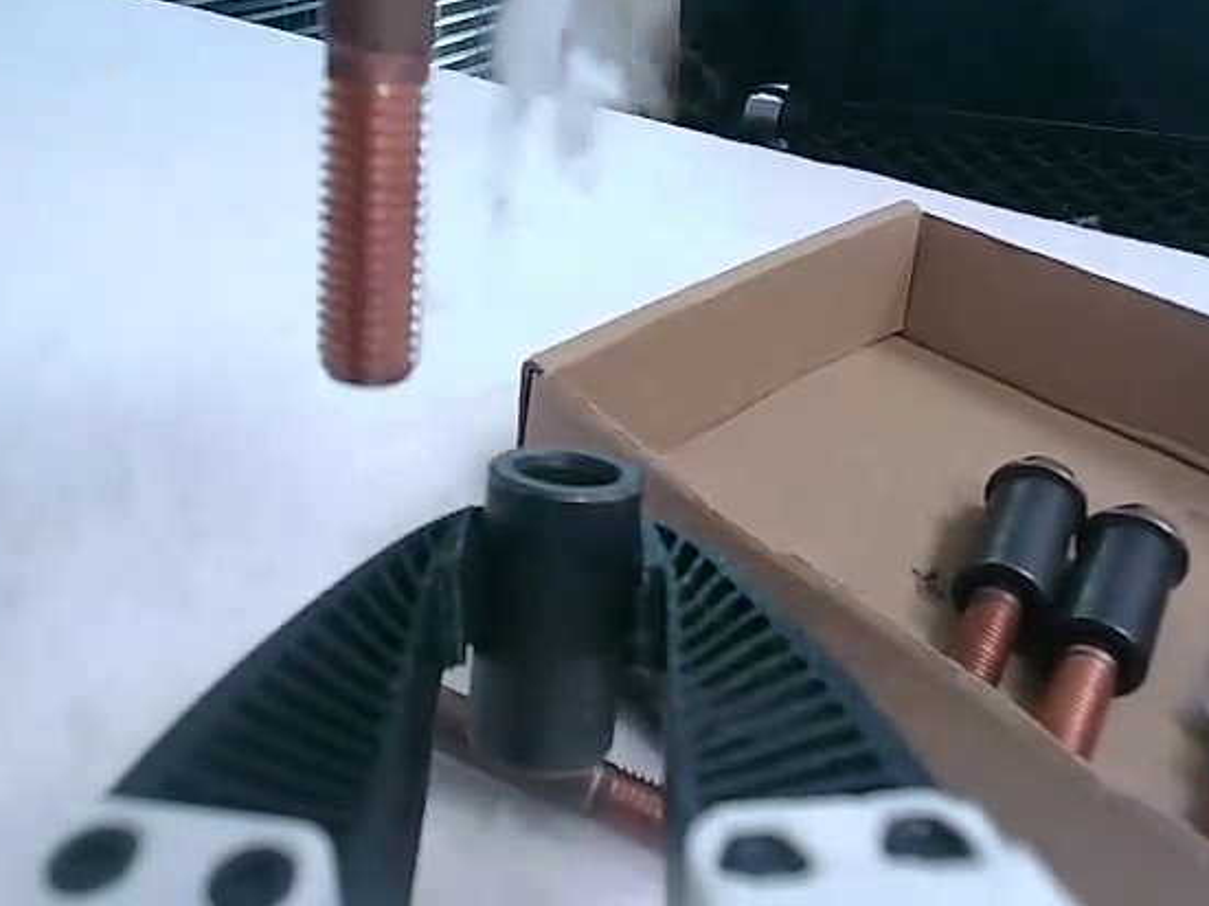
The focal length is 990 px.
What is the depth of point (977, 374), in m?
0.308
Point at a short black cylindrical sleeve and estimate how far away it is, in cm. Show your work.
Pixel: (556, 610)
Endpoints: (531, 777), (572, 451)
Apparent span = sqrt((572 - 531)^2 + (777 - 451)^2) = 329 px
Real span ≈ 4.2 cm
Depth = focal length * real span / apparent span = 990 * 4.2 / 329 = 12.6 cm
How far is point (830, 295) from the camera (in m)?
0.292
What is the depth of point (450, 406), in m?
0.275
